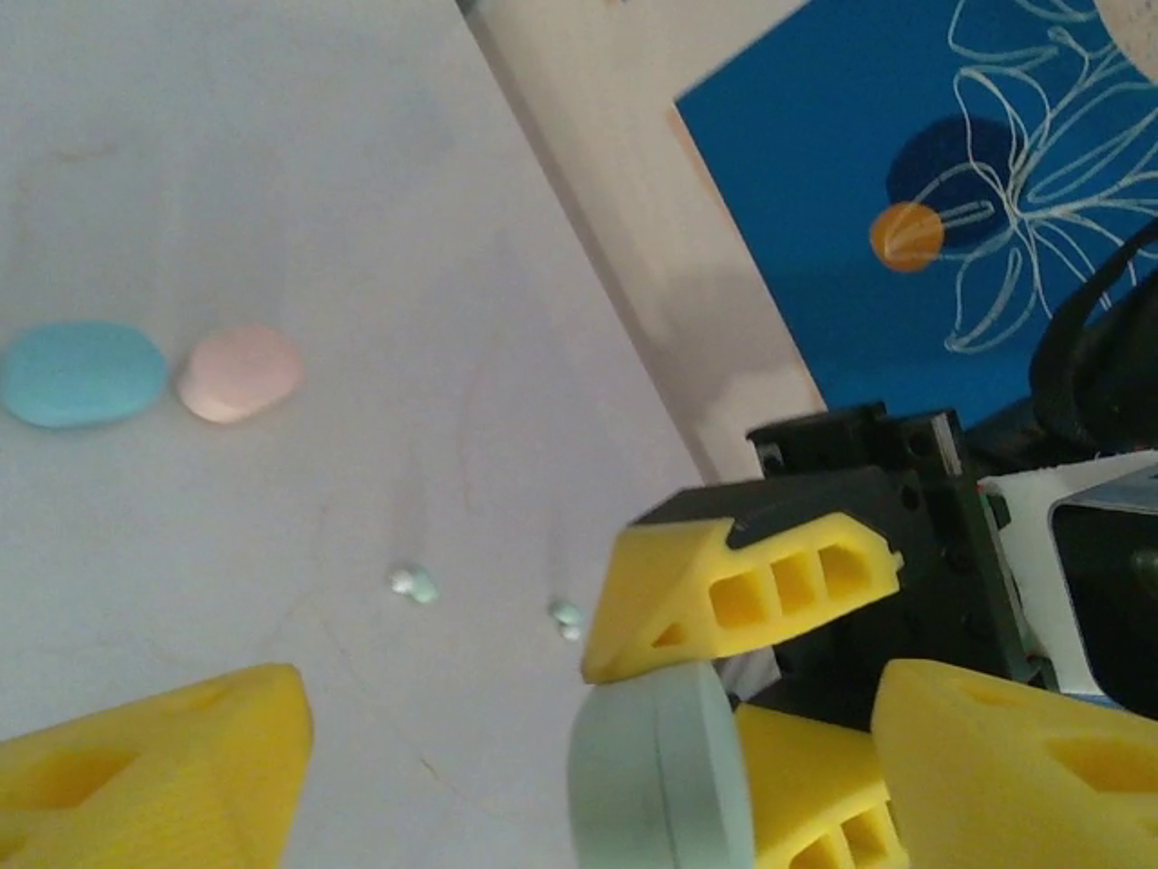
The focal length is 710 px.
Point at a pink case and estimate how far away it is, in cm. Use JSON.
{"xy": [241, 372], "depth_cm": 34.4}
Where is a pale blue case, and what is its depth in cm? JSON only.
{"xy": [82, 372], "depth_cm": 28.8}
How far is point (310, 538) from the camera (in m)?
0.367
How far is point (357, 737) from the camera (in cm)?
34.5
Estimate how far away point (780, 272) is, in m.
0.709
